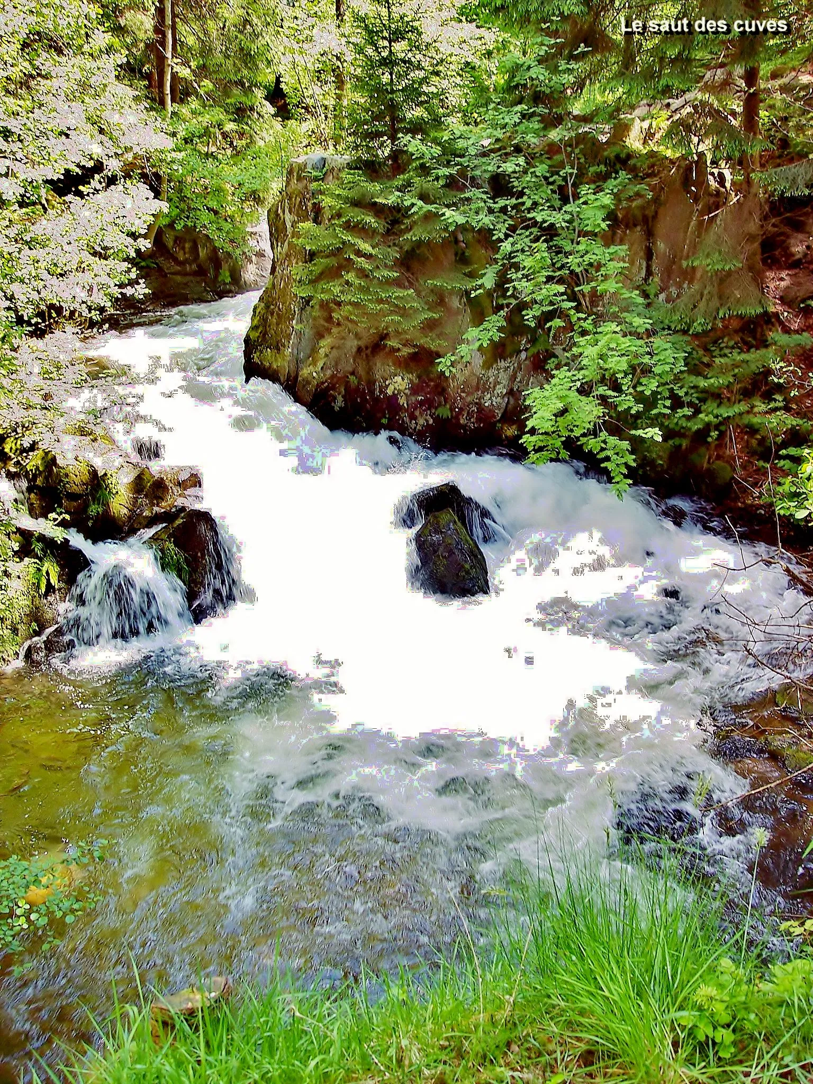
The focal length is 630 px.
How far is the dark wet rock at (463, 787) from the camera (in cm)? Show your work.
Edges: (438, 786), (488, 786)
Physical size ≈ 35.2 cm
Size in the image = 488 - 438 = 50 px
Distance = focal length * physical size / size in the image = 630 * 35.2 / 50 = 443.5 cm
